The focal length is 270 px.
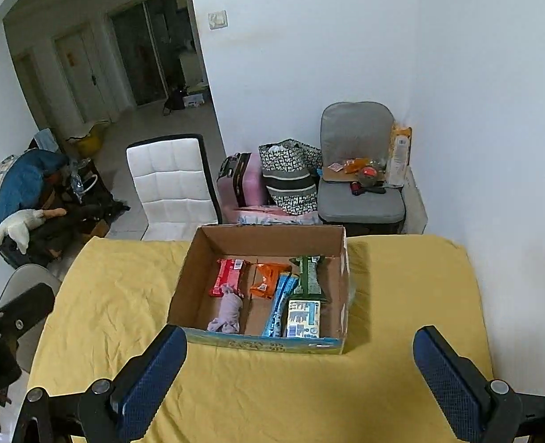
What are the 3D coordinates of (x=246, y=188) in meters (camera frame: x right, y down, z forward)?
(-0.126, -0.158, 1.318)

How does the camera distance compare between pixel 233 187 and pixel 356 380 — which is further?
pixel 233 187

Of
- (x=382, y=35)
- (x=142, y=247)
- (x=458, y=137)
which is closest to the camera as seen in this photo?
(x=458, y=137)

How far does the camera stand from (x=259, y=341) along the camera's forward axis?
1.423 ft

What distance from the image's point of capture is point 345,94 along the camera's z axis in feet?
3.843

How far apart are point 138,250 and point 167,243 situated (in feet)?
0.319

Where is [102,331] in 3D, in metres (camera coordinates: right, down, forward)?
(-0.439, 0.261, 0.556)

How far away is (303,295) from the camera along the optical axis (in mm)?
532

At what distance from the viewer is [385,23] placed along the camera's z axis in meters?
0.874

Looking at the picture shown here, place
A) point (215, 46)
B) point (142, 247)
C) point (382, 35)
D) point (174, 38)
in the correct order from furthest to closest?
point (174, 38) > point (215, 46) > point (382, 35) > point (142, 247)

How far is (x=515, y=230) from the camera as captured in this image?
1.176ft

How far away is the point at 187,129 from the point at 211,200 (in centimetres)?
230.4

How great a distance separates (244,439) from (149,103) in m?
4.976

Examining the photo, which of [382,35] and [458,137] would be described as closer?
[458,137]

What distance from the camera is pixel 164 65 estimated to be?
12.106ft

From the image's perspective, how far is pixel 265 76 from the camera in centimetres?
118.5

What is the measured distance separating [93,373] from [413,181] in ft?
4.213

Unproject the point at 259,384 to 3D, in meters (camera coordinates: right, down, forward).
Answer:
(-0.031, 0.303, 0.449)

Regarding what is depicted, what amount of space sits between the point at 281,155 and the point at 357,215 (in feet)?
1.416

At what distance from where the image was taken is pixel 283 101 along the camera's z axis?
4.146 ft

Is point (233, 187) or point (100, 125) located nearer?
point (233, 187)

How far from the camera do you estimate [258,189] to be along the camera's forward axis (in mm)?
1319

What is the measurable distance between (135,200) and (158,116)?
2.021 meters
